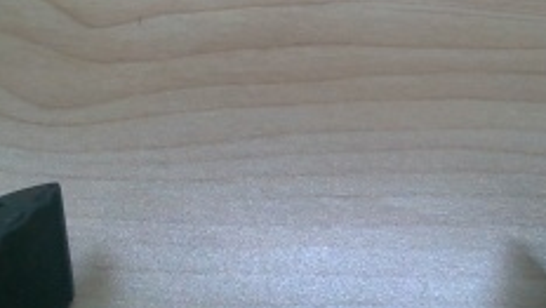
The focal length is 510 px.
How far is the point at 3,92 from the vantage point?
120 millimetres

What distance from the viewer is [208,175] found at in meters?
0.110

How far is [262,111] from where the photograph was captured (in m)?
0.118

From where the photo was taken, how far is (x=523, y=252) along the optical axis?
10.2 centimetres

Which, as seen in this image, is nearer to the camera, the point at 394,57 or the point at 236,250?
the point at 236,250

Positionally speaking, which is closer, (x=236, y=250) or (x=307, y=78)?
(x=236, y=250)

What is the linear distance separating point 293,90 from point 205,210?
0.036 m

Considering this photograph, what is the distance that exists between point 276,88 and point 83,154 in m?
0.046

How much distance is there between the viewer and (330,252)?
0.335 ft

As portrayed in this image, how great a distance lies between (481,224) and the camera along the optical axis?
0.345 feet

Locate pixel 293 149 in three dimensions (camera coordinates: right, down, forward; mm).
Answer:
(4, -1, 113)

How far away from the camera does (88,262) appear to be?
3.97 inches

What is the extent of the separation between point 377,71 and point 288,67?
0.021 m

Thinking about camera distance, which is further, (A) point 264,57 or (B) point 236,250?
(A) point 264,57

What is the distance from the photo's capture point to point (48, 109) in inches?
4.63

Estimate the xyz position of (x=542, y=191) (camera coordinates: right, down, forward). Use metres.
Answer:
(0.057, 0.008, 0.109)

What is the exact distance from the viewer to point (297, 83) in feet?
0.399

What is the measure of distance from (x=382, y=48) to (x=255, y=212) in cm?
5.3

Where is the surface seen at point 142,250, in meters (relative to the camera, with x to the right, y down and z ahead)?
(-0.026, 0.019, 0.102)

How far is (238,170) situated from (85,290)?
3.9cm

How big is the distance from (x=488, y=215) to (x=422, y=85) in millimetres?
34
